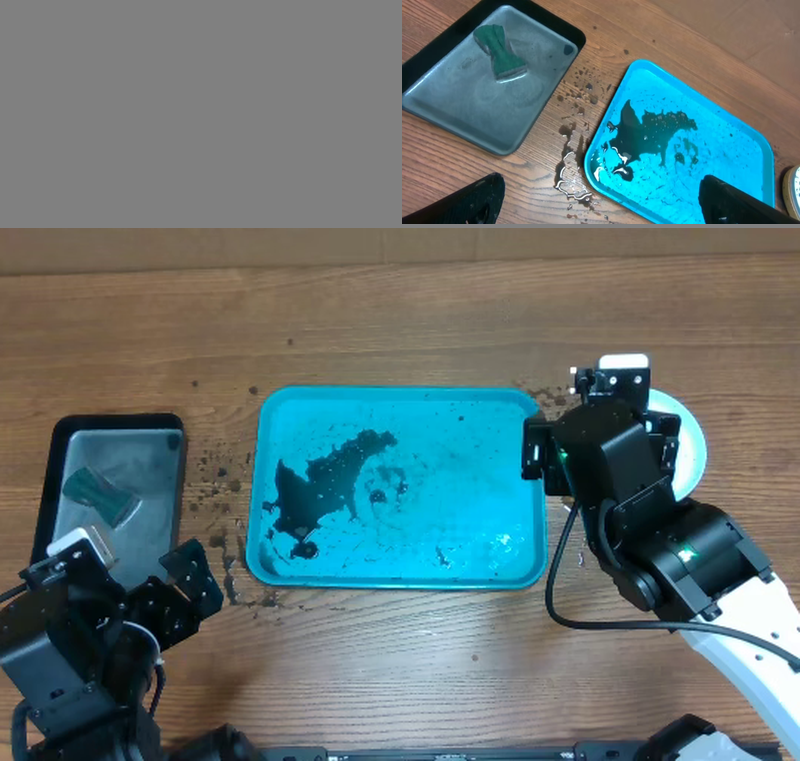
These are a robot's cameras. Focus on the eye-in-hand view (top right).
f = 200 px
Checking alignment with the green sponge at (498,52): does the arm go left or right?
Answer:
left
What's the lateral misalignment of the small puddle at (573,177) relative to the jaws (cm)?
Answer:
4.5 cm to the left
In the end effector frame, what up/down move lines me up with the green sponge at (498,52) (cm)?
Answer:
1.2 cm up
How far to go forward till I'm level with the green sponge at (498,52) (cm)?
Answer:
28.7 cm
